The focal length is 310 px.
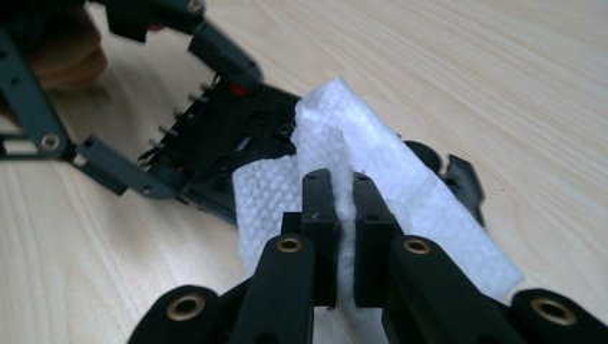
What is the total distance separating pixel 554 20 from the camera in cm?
23.0

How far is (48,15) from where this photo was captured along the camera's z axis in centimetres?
13.2

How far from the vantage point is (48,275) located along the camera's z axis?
140mm

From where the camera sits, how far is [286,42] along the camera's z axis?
0.761 feet

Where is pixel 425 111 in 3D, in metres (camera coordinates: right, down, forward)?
(0.072, -0.036, 0.185)

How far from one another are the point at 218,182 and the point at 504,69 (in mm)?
196

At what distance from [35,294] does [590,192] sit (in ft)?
0.856

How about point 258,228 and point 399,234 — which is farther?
point 258,228

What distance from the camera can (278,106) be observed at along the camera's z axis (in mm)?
145

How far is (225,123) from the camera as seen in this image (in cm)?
14.2

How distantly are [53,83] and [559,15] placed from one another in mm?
345

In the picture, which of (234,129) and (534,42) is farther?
(534,42)

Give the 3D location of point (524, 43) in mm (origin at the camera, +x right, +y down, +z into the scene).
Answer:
(154, -90, 217)

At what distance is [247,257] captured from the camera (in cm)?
9.7

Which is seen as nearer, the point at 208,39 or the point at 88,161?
the point at 88,161

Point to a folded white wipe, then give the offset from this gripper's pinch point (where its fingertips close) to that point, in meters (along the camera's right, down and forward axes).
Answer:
(400,187), offset (0.022, -0.002, -0.014)

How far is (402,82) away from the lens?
0.201 m

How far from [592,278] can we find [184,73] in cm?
24.8
